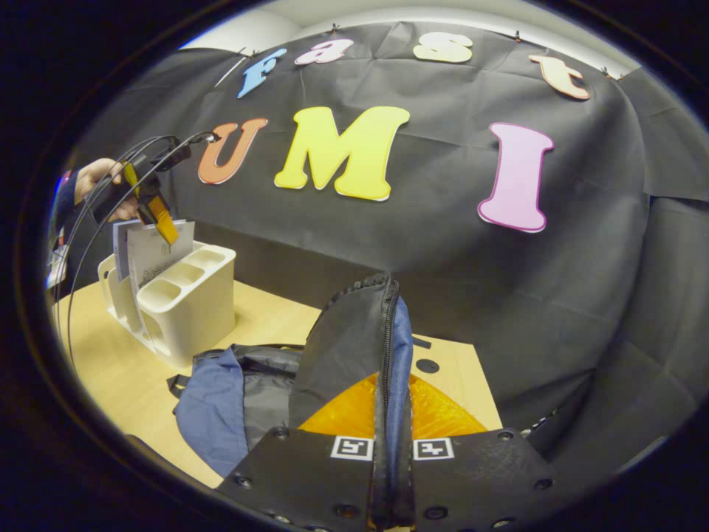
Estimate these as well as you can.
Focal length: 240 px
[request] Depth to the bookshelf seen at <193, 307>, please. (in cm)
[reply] 34.8 cm from the camera.
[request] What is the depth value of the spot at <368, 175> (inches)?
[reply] 22.4 in or so.
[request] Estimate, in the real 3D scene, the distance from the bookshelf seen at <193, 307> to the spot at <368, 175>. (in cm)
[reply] approx 50.5 cm
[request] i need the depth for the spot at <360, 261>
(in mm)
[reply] Depth: 598 mm.
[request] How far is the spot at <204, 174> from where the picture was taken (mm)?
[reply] Somewhere near 756 mm.
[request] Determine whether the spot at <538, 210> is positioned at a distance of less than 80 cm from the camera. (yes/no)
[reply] yes
